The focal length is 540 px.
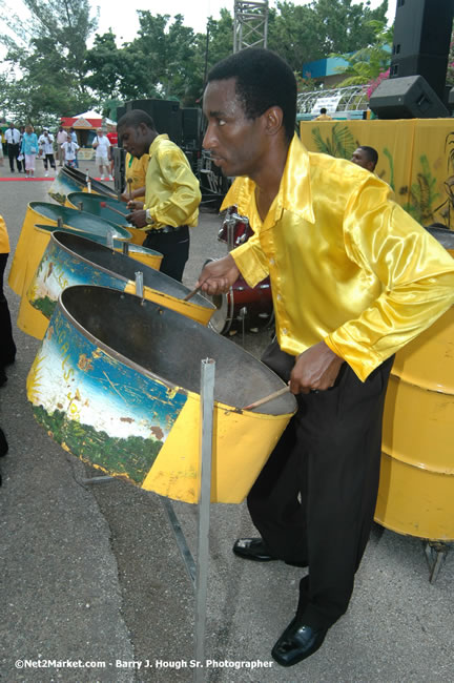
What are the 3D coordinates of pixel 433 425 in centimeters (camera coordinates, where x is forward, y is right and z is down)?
(146, 56, 22)

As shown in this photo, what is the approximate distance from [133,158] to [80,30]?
46400 millimetres

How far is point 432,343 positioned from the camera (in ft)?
4.54

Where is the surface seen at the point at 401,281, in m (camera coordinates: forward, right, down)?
(0.94, 0.30, -0.10)

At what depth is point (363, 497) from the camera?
48.8 inches

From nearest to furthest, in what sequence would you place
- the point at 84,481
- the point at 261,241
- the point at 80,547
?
1. the point at 261,241
2. the point at 80,547
3. the point at 84,481

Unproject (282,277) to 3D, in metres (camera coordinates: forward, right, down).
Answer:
(1.16, 0.12, -0.14)

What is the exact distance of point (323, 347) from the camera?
1.03 m

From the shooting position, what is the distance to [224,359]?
53.4 inches

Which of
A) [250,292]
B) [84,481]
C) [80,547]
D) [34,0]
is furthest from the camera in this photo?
[34,0]

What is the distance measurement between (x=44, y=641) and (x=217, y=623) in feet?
1.45

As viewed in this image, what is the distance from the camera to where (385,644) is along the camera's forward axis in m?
1.41

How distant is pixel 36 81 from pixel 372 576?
42784 mm

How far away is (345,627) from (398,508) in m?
0.36

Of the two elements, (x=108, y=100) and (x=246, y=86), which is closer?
(x=246, y=86)

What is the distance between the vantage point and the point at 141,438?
943 millimetres

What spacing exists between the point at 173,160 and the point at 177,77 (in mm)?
33400

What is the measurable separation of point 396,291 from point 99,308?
722mm

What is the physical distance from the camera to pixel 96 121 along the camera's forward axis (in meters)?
21.0

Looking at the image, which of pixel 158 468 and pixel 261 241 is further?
pixel 261 241

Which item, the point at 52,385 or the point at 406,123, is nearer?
the point at 52,385

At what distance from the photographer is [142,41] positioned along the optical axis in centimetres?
3559

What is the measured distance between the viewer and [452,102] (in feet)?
14.0
